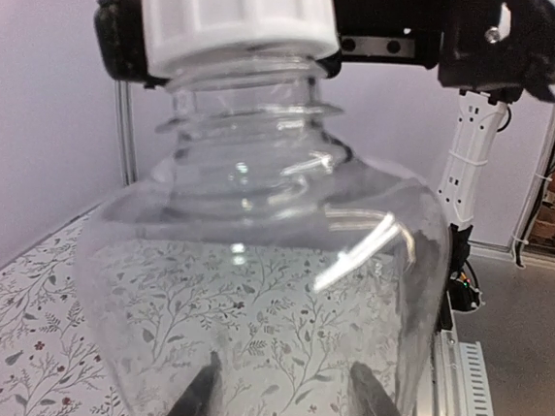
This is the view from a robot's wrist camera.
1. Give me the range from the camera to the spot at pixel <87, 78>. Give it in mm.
653 mm.
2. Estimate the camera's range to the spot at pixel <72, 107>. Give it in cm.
63.1 cm.
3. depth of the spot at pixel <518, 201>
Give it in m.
0.604 m.
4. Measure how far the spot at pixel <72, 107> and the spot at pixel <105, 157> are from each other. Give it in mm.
176 mm.
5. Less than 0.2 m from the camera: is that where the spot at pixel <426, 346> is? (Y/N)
N.
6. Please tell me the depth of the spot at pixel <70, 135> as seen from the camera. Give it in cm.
64.4 cm.
